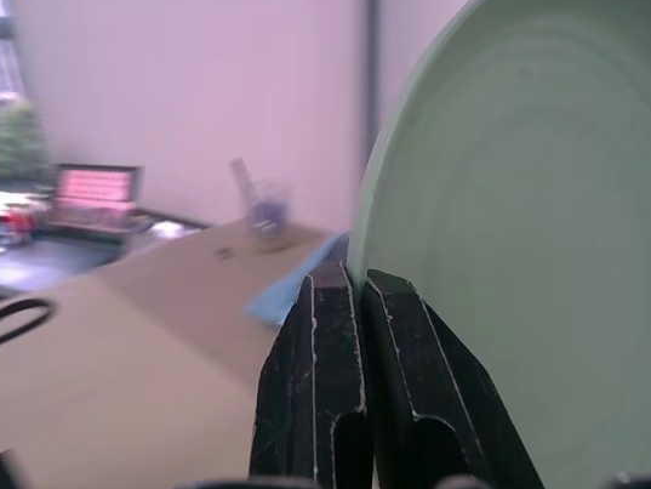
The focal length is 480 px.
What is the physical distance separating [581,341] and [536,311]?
0.025 m

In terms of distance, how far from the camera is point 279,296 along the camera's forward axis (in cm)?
63.5

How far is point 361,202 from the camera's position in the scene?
0.091 metres

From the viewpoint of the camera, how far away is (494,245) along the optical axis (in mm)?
134

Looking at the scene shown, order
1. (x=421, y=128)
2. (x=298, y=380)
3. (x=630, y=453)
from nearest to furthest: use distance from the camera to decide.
(x=298, y=380) → (x=421, y=128) → (x=630, y=453)

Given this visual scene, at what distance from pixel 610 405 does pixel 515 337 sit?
54 millimetres

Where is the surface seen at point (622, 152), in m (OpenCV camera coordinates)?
(0.098, -0.030, 0.158)

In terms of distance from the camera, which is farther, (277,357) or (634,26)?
(634,26)

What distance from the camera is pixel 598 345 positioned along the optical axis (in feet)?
0.520

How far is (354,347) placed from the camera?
0.222ft

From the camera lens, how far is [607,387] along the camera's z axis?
6.38 inches

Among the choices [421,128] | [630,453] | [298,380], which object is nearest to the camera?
[298,380]

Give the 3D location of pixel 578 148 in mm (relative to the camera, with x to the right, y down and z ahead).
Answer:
(78, -30, 148)

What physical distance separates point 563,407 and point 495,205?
69mm

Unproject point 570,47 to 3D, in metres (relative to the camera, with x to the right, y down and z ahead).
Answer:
(0.070, -0.056, 0.136)

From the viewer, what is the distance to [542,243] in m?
0.142

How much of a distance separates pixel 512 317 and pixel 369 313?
72 mm

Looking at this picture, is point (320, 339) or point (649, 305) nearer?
point (320, 339)

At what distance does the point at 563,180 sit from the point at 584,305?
0.041 meters

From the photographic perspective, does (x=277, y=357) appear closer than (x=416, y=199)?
Yes

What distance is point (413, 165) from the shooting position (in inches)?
4.55

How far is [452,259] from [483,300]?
1.6 centimetres

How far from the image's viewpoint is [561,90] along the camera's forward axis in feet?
0.460
